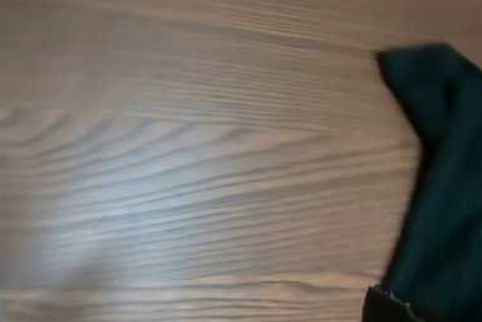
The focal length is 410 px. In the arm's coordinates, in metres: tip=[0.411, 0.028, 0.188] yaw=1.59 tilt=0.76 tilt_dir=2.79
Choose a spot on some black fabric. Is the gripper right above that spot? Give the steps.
Black fabric: pixel (475, 267)
Spot straight below the gripper: (88, 269)
Error right in the picture ~ 0.346 m
Error up in the picture ~ 0.000 m
Picture right, in the arm's axes = (cos(yaw), sin(yaw)) = (cos(1.59), sin(1.59)) = (-0.019, 1.000)
Picture up, in the arm's axes = (-sin(yaw), cos(yaw)) = (-1.000, -0.019)
Move = error right * picture right + error up * picture up = 0.346 * (-0.019, 1.000) + 0.000 * (-1.000, -0.019) = (-0.007, 0.346) m
New position = tip + move = (0.411, 0.028) + (-0.007, 0.346) = (0.404, 0.374) m
Distance to move = sqrt((-0.007)**2 + 0.346**2) = 0.346 m
Lined up (within 0.02 m)? 0.346 >= 0.02, so no
